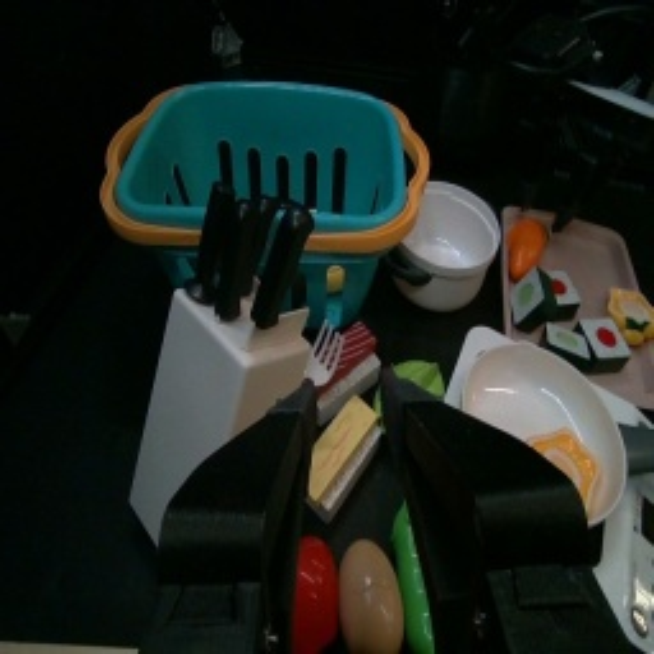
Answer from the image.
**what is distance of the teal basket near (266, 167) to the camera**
487 mm

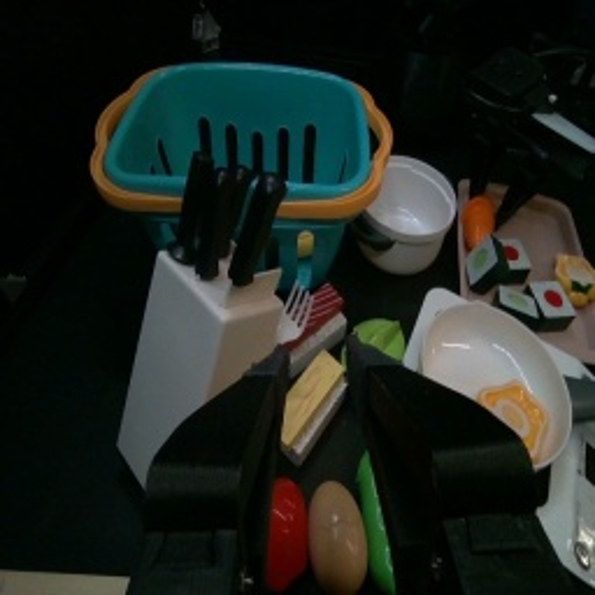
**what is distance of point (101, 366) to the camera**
375 mm

